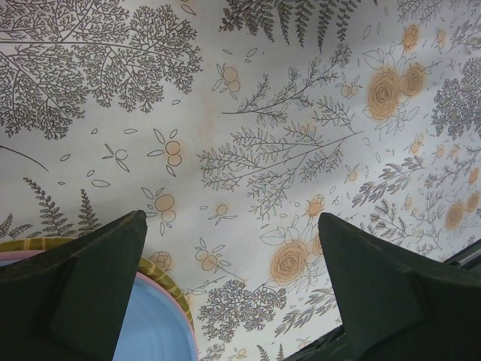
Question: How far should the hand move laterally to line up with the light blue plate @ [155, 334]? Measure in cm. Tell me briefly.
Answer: I'd say 5 cm to the left.

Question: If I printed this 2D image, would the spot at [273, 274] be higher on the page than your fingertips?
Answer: No.

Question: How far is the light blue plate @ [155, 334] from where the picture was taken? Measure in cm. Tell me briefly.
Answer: The camera is 18 cm from the light blue plate @ [155, 334].

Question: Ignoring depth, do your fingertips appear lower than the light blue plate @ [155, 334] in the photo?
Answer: No.

